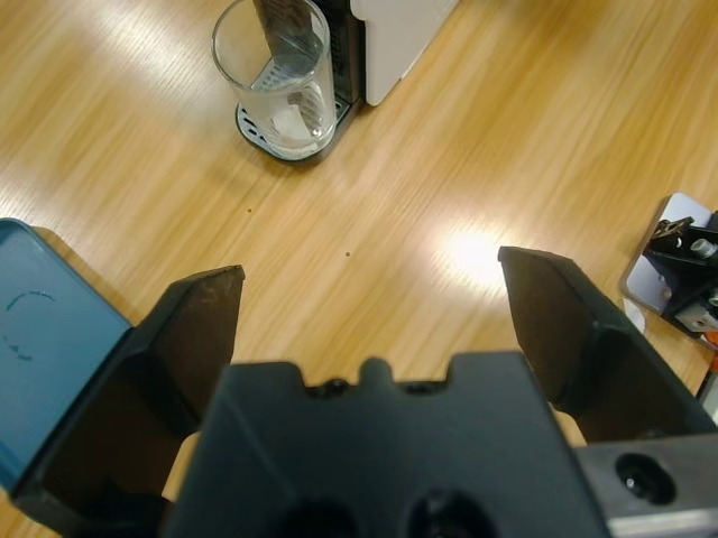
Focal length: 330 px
So how far away from us is point [402, 256] in this picture in cm? 29.6 cm
Could you estimate how far point [177, 419] is from the camera in cm? 8.4 cm
Looking at this photo, is point [563, 404] or point [603, 92] farther from where the picture was taken? point [603, 92]
Estimate the distance between the camera and point [674, 265]. Answer in cm. 27.3 cm
In three-dimensional space, how far apart are point [452, 124] and point [402, 256] in cm? 13.4 cm
Camera-to-point [452, 124] range in cm? 31.0 cm
What's the range from the camera to point [482, 345] in cm? 28.8 cm
Now find how far point [674, 265] is from point [177, 419]. Answer in cm. 36.2 cm
